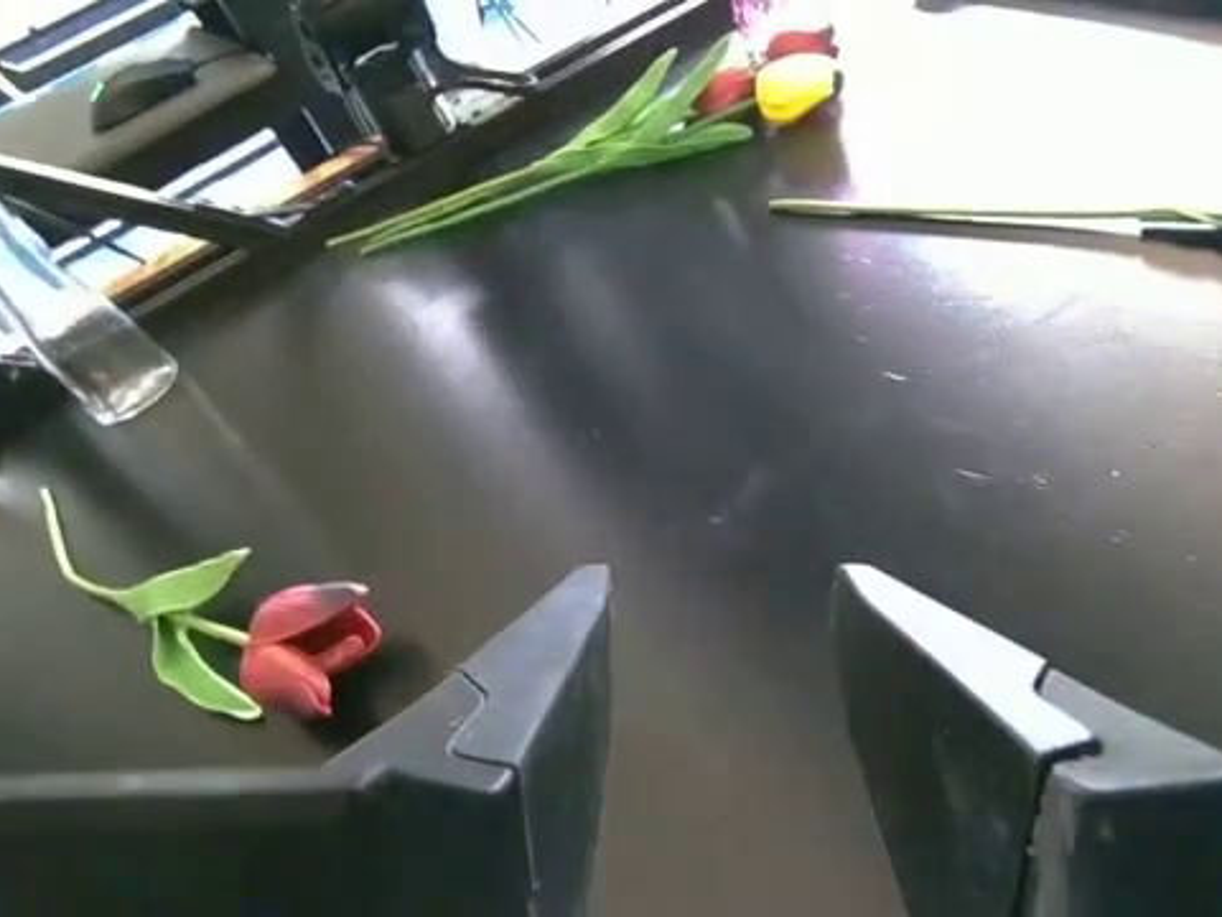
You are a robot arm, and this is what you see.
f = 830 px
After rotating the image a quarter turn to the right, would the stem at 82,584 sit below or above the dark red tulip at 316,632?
above
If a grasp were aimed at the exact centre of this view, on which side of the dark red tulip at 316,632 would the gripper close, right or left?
right
